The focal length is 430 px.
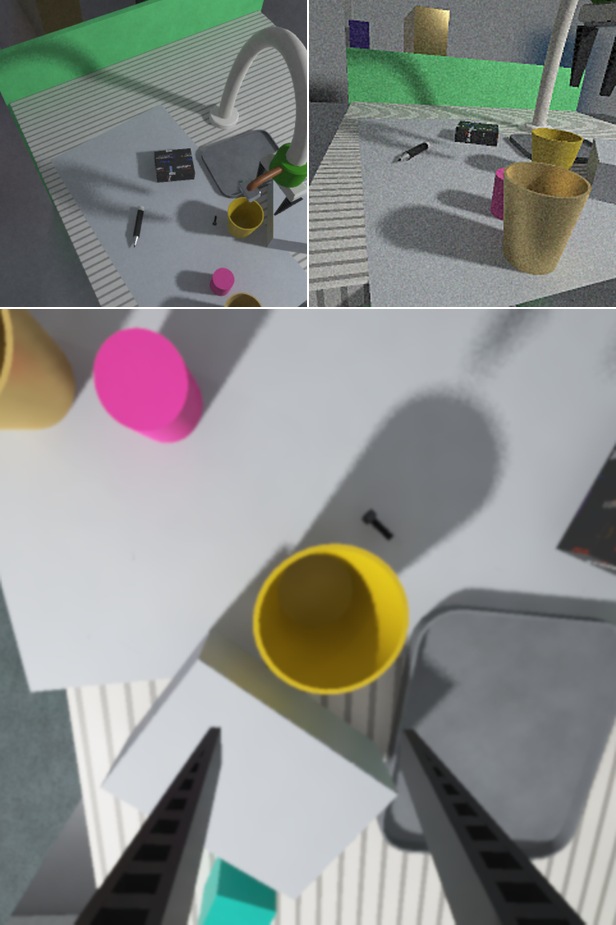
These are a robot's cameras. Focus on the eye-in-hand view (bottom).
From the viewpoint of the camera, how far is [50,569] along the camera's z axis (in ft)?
0.990

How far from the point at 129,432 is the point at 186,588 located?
11.4 cm

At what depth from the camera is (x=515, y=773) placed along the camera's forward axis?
385 mm

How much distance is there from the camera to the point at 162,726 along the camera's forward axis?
274mm

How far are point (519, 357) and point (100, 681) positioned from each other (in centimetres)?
37.9

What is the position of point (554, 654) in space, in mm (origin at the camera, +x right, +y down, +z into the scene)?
(195, 30, 357)

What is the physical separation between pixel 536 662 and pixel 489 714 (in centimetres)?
5.5

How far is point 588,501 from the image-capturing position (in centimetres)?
32.2

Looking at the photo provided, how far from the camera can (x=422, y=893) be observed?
1.373ft

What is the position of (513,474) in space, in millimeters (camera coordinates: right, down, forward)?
(146, -101, 317)

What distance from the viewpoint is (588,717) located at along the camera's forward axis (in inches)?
14.80

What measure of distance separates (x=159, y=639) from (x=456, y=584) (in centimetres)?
23.2

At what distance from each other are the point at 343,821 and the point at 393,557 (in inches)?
7.64

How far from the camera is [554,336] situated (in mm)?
295

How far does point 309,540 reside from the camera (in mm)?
315

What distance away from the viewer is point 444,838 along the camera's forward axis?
0.413ft

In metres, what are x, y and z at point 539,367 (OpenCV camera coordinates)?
(0.154, -0.167, 0.299)
